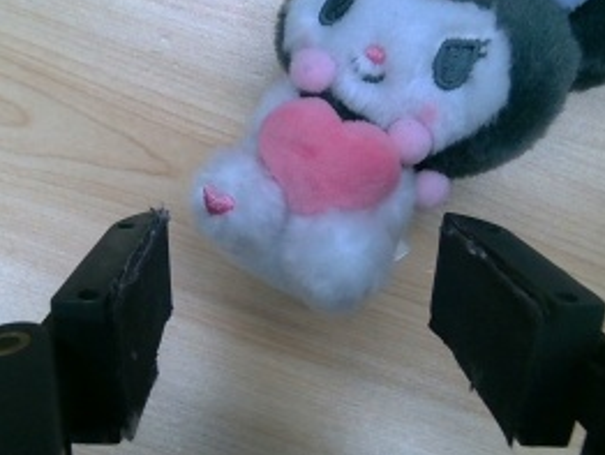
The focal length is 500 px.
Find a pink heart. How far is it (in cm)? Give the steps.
Pixel: (329, 155)
Edge pixels: (296, 99), (361, 208)
Size in pixels = √((361 - 296)² + (208 - 99)²) = 127 px
True size ≈ 2.9 cm
Depth = focal length × true size / size in pixels = 500 × 2.9 / 127 = 11.4 cm
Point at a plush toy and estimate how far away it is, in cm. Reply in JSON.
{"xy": [442, 45], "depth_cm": 11.0}
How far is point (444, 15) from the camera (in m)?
0.109
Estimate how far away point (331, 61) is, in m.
0.116
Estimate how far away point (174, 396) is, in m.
0.155
